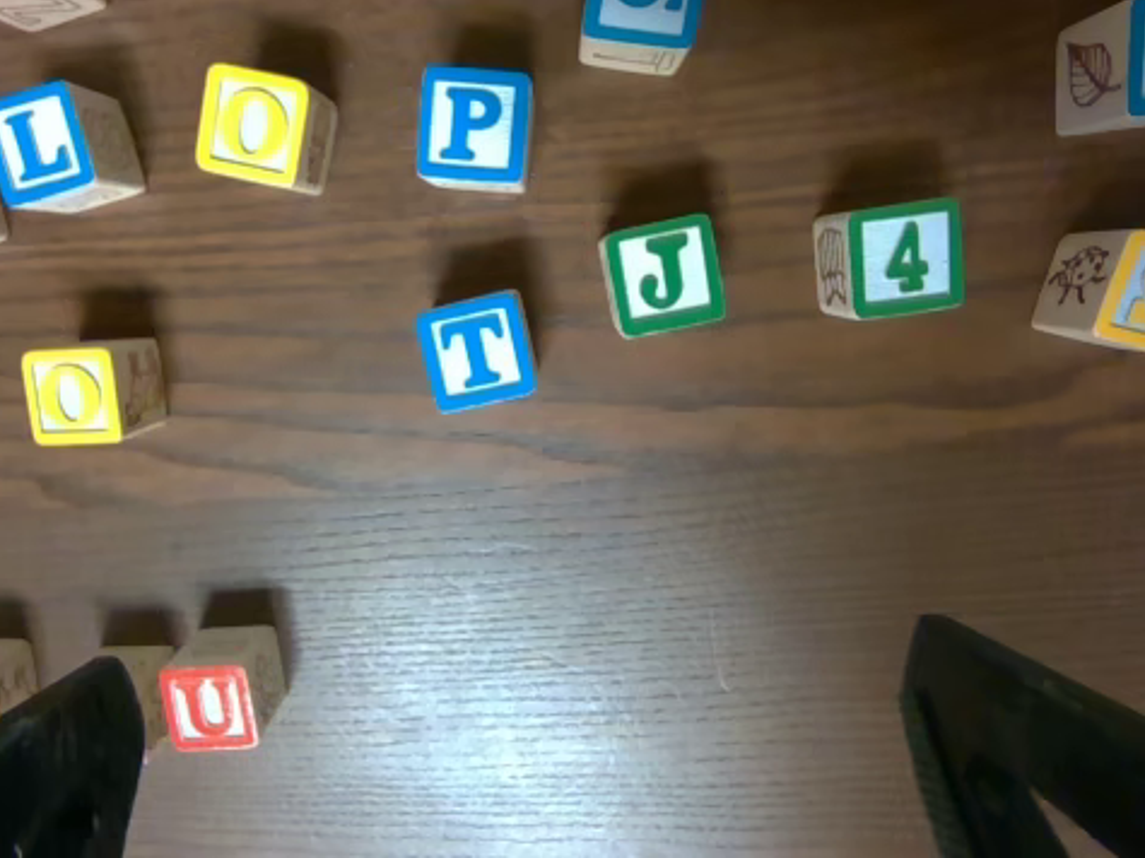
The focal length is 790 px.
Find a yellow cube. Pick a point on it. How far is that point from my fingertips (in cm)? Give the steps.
Where the fingertips would meet: at (494, 707), depth ~ 9.5 cm
Yellow cube: at (271, 121), depth ~ 22.0 cm
Forward = object depth - fingertip depth = 22.0 - 9.5 = 12.5 cm
Right of the fingertips ~ -6.3 cm
Down from the fingertips ~ -11.9 cm
Total distance = sqrt(forward**2 + right**2 + down**2) = sqrt(12.5**2 + (-6.3)**2 + (-11.9)**2) = 18.4 cm
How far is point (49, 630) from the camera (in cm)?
29.1
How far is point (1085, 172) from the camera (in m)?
0.233
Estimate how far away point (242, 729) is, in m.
0.259
